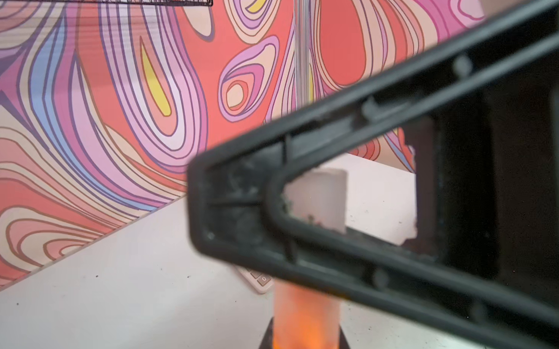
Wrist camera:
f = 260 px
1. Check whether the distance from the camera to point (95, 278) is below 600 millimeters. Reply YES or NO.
YES
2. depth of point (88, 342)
361 millimeters
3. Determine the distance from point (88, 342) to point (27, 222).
261 millimeters
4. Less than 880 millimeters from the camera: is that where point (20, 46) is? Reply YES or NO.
YES
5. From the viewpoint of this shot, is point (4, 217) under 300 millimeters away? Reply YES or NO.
NO
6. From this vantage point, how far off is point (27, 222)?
490 millimeters
